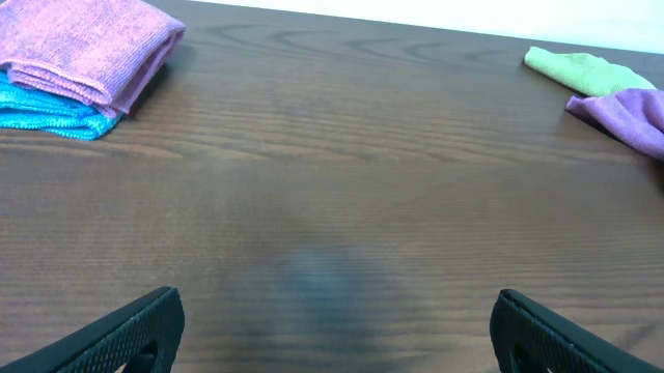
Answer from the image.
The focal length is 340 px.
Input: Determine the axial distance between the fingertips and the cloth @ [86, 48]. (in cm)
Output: 23.5 centimeters
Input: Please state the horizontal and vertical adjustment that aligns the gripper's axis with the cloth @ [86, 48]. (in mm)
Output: 211 millimeters to the left, 54 millimeters up
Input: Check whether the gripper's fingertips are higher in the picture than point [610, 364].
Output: yes
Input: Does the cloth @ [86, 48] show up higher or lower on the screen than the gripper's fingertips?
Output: higher
